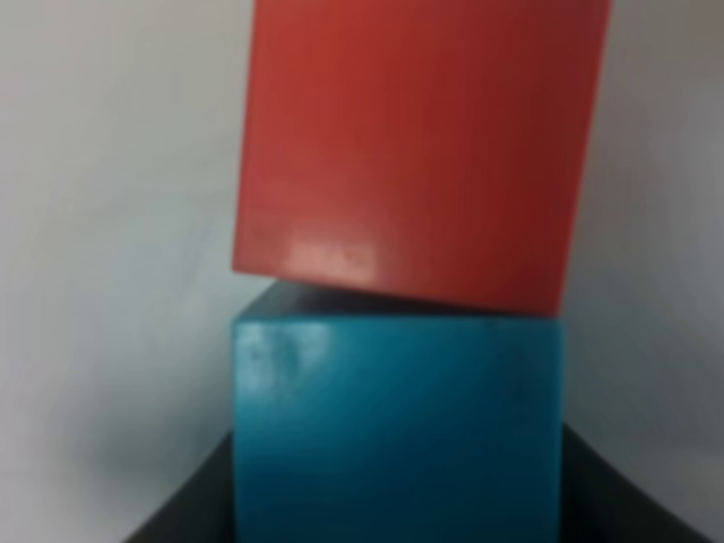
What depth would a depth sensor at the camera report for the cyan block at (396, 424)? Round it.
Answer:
10 centimetres
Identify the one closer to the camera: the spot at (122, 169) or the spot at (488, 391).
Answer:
the spot at (488, 391)
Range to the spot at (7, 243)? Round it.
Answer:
13 centimetres
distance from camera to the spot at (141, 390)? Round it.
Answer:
13 centimetres
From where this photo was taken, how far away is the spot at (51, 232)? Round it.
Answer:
13 centimetres
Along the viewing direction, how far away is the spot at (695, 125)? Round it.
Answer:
12 centimetres
